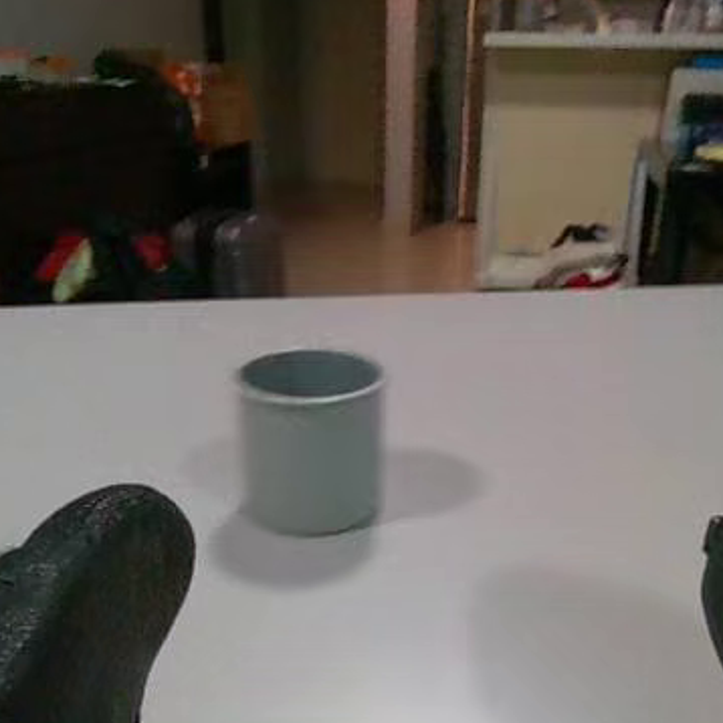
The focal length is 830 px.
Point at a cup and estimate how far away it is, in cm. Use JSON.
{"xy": [310, 441], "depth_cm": 37.9}
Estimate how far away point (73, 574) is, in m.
0.07
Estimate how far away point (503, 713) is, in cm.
31.2
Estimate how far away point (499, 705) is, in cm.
31.6
